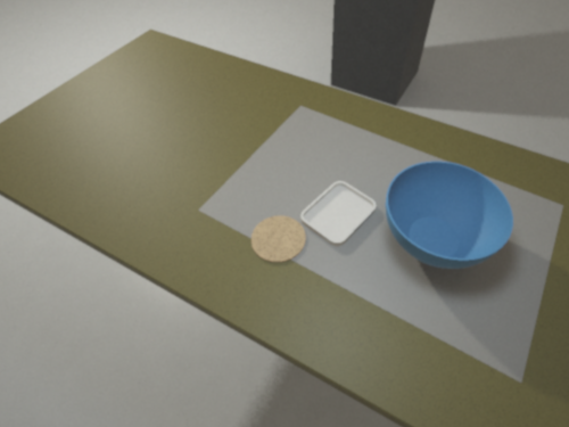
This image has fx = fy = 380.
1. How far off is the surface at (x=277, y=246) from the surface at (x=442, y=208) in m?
0.315
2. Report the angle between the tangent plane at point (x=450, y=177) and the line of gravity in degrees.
16
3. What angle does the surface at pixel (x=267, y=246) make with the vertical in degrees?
90
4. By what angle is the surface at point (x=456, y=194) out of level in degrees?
58
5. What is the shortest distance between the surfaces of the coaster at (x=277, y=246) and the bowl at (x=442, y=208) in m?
0.150
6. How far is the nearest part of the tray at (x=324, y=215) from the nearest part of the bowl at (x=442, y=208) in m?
0.045
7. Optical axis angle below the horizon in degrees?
53
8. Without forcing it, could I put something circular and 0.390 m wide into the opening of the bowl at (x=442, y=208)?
no
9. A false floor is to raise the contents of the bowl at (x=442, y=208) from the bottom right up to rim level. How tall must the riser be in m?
0.093
